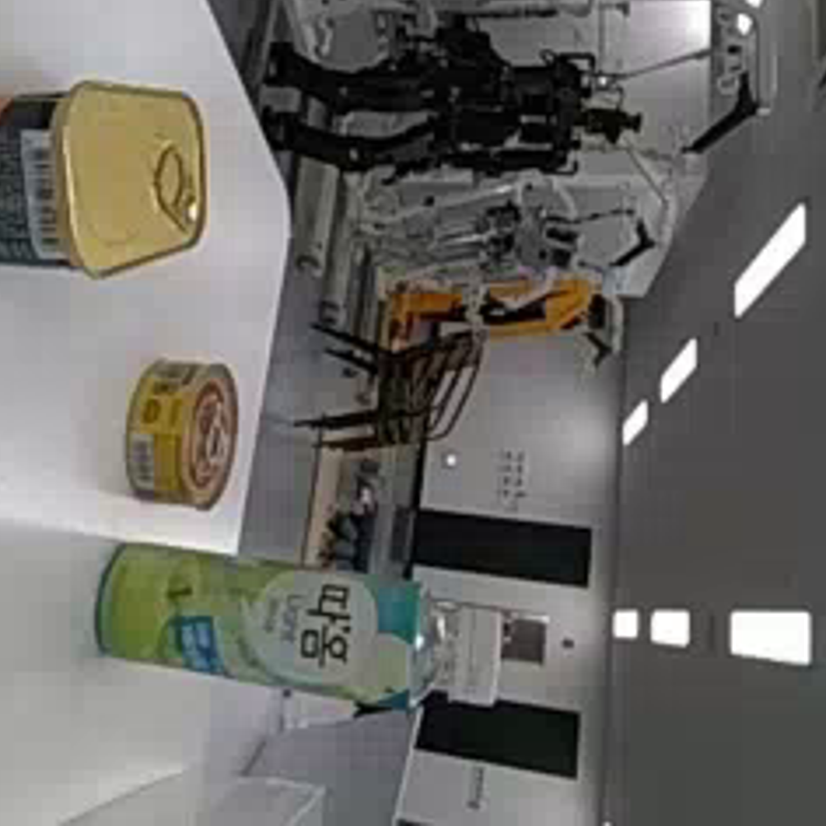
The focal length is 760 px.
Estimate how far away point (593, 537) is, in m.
8.432
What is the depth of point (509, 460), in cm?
878.5
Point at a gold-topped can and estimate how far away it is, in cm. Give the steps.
Position in the image: (64, 169)
Edges: (64, 96), (64, 267)
Apparent span = 267 - 96 = 171 px
Real span ≈ 4.7 cm
Distance from the camera = focal length * real span / apparent span = 760 * 4.7 / 171 = 20.9 cm
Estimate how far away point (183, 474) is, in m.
0.366
